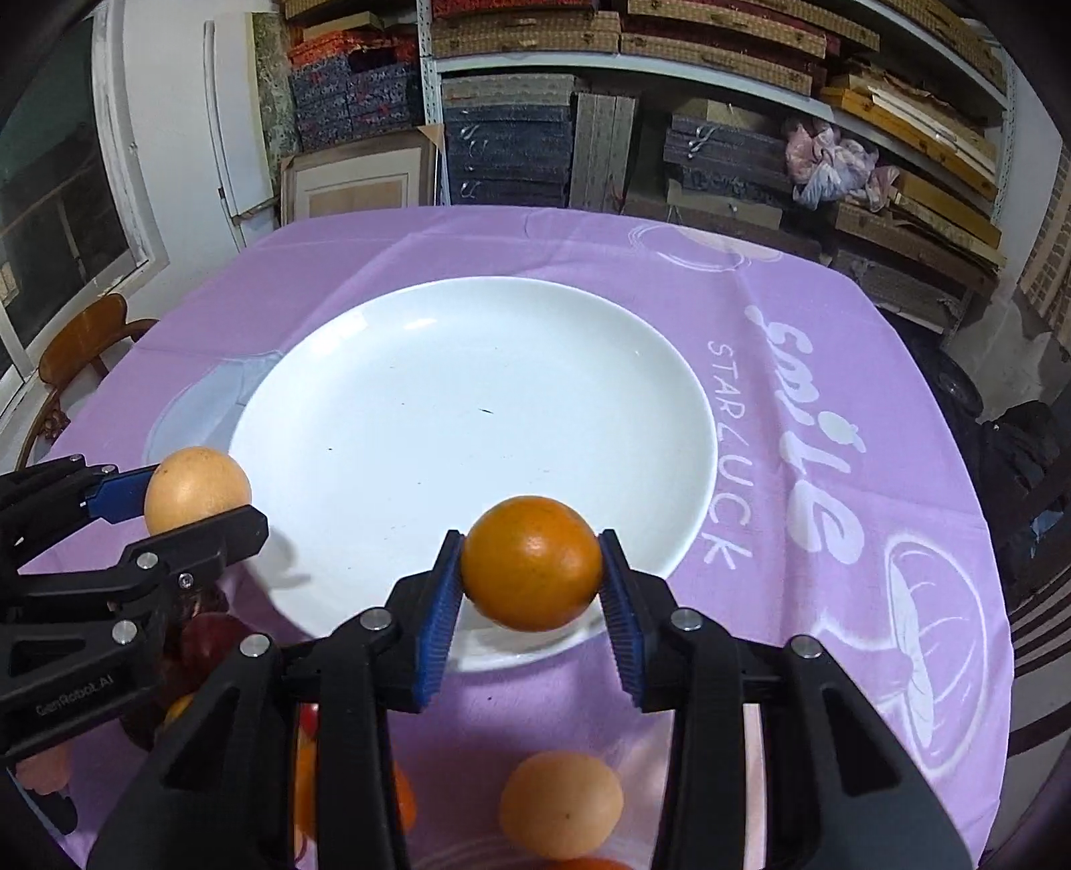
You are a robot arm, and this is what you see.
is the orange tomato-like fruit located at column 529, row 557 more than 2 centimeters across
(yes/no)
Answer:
yes
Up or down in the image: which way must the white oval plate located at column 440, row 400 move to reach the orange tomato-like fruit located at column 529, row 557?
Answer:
down
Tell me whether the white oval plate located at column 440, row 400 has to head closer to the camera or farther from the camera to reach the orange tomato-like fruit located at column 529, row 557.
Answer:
closer
